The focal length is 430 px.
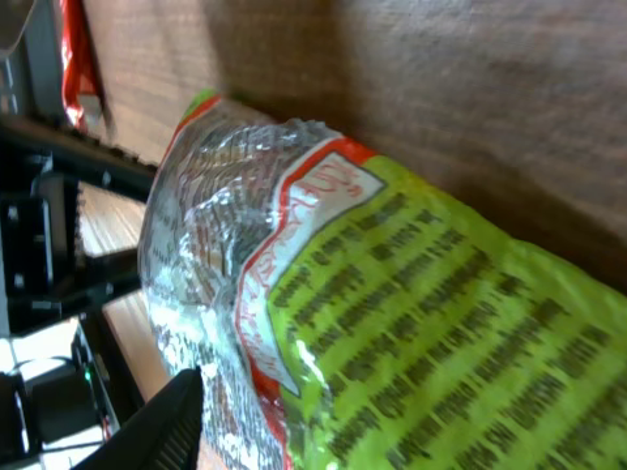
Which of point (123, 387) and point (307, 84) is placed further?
point (123, 387)

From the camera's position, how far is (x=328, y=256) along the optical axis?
0.073 metres

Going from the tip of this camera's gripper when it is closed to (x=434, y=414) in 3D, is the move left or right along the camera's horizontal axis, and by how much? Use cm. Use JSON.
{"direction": "right", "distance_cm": 2.5}

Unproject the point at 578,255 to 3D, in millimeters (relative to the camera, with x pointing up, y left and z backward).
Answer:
(-3, -41, -69)

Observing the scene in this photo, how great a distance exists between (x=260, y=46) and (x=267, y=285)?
83 millimetres

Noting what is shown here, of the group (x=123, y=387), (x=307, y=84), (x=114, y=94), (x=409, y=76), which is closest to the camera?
(x=409, y=76)

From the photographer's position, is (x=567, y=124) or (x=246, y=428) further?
(x=246, y=428)

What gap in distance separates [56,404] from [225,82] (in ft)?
1.205

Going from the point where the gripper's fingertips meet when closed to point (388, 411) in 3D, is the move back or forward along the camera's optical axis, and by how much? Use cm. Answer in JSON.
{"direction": "back", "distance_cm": 3.3}

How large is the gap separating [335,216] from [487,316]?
1.17 inches

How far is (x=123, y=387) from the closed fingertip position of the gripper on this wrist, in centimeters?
36.4

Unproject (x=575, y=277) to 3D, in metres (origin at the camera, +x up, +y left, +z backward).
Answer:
(-0.006, -0.038, -0.065)

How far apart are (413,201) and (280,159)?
3.0 cm

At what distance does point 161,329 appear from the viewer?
0.343 feet

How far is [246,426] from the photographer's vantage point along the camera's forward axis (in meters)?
0.087

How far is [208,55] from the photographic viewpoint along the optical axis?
0.501ft

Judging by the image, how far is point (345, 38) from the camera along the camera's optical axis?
0.098 meters

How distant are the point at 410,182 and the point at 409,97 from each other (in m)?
0.018

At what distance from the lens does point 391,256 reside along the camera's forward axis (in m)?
0.073

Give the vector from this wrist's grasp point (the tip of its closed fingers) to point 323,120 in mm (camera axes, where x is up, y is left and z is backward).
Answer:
(64, -10, -15)

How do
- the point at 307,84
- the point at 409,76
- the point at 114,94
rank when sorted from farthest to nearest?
the point at 114,94
the point at 307,84
the point at 409,76

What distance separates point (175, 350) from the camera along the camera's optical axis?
100 millimetres

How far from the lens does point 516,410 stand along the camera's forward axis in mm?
59

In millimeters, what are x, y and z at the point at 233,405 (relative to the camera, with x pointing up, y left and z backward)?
(-36, 17, -89)

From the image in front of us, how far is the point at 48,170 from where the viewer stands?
114 mm

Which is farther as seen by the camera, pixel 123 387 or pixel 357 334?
pixel 123 387

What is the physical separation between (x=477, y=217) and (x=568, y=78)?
2.5cm
